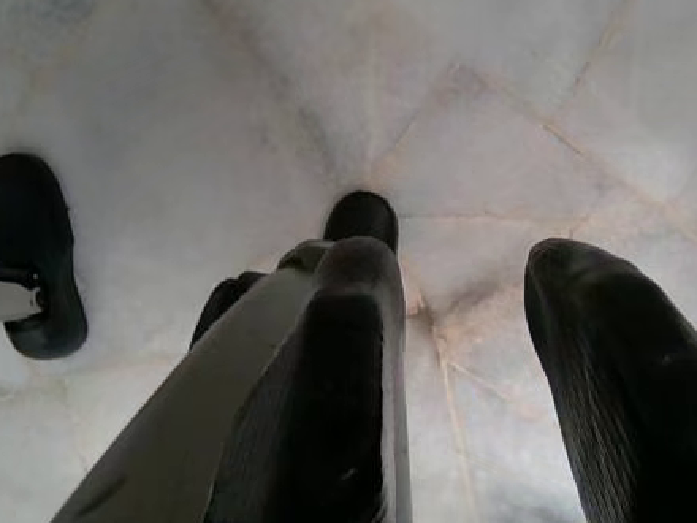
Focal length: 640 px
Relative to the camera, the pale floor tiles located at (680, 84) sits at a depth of 58.2 centimeters.
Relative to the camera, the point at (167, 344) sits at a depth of 64.6 centimeters.
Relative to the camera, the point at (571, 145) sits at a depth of 59.7 centimeters.
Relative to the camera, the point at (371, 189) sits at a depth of 61.2 centimeters.
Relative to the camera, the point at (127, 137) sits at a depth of 61.7 centimeters.
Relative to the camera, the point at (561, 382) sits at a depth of 8.8 centimeters.
